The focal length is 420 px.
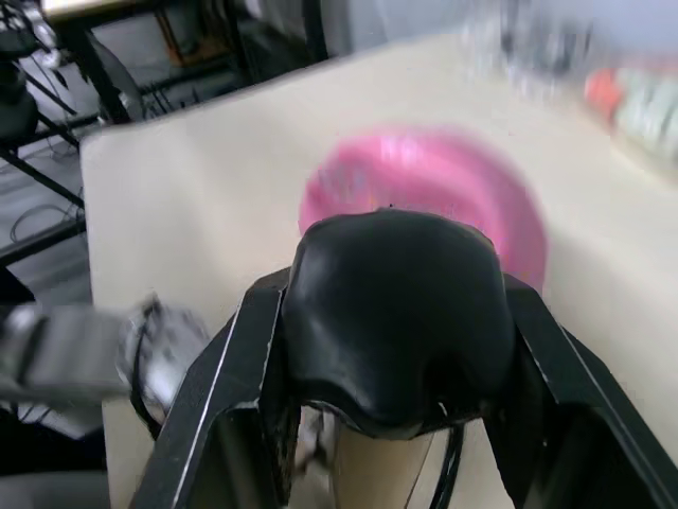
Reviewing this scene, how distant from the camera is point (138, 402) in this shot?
234 millimetres

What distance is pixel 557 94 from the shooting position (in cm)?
55.3

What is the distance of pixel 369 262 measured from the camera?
2.58 inches

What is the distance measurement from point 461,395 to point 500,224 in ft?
0.61

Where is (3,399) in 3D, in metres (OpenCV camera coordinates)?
(-0.198, 0.088, 0.240)

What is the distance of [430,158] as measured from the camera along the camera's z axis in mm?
253

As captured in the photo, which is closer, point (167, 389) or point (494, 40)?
point (167, 389)

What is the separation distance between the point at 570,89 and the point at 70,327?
61.7 centimetres

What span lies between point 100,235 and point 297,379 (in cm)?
51.0

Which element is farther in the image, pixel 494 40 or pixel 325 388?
pixel 494 40

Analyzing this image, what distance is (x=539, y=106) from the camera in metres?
0.56

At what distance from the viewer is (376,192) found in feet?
0.97

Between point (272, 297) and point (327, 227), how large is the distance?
15 mm

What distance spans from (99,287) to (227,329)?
0.43 metres

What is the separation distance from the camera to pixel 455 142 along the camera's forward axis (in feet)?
0.85

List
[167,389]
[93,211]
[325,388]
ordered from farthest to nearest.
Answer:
[93,211]
[167,389]
[325,388]

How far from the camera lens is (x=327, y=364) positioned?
0.06 meters

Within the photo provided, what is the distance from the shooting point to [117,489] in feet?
0.93

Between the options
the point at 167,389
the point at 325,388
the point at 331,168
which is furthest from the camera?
the point at 331,168

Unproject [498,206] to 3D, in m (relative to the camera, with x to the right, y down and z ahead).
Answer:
(0.088, -0.024, 0.230)

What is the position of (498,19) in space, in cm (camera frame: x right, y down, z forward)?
(24.6, -35.5, 63.6)

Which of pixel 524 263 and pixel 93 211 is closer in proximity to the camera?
pixel 524 263

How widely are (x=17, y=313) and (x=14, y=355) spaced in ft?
0.09
